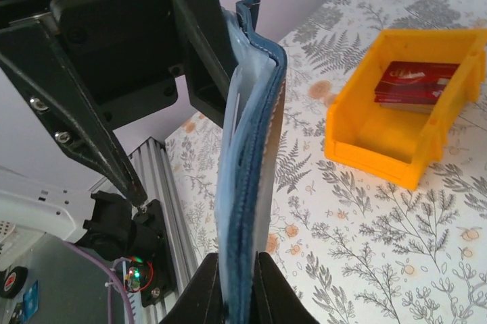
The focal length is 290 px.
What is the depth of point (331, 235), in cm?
36.7
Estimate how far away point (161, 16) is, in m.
0.139
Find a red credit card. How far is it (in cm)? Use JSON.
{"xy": [412, 79], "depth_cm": 37.1}
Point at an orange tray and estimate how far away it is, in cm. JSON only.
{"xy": [385, 141], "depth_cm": 38.6}
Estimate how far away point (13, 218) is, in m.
0.363
